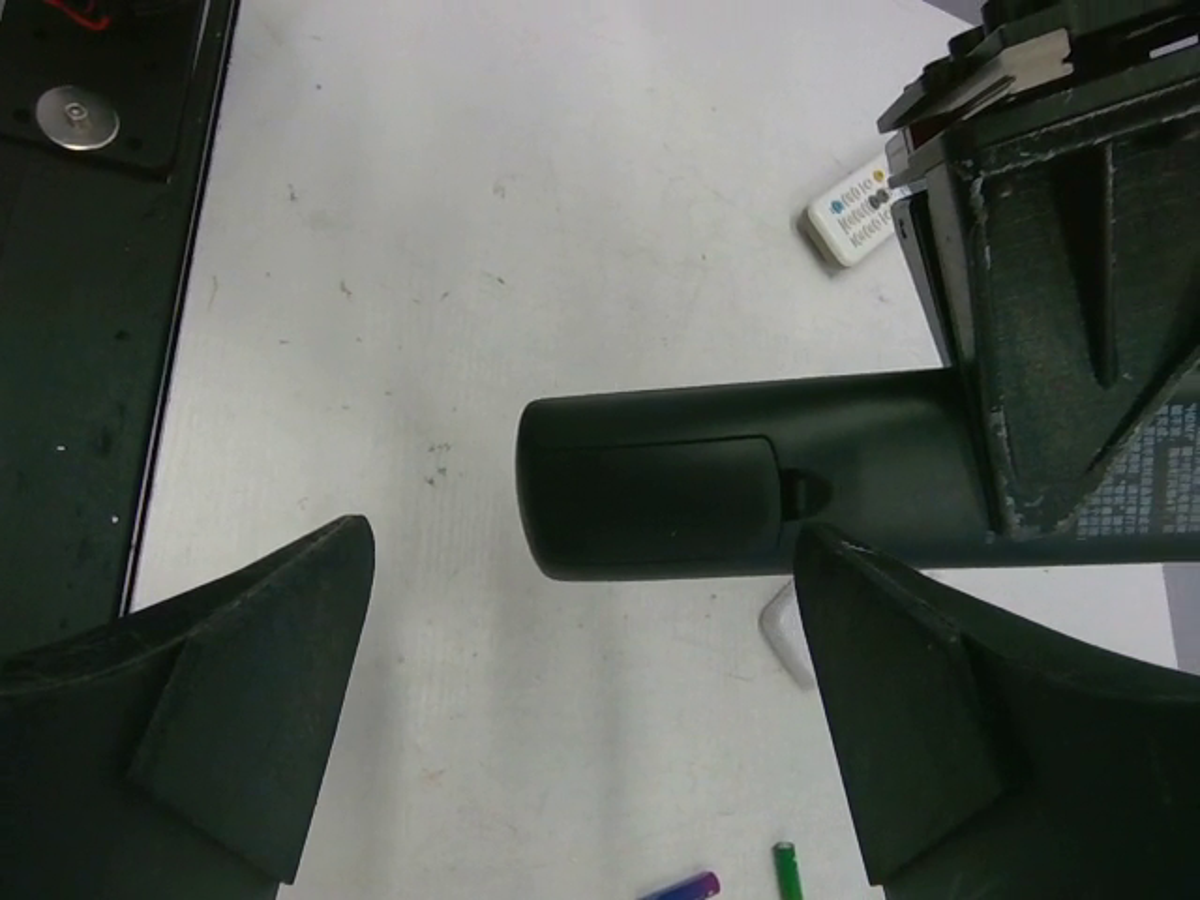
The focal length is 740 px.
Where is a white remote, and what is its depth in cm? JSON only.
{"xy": [848, 220], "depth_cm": 47.9}
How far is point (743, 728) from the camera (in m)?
0.390
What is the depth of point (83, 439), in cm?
29.3
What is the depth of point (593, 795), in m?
0.348
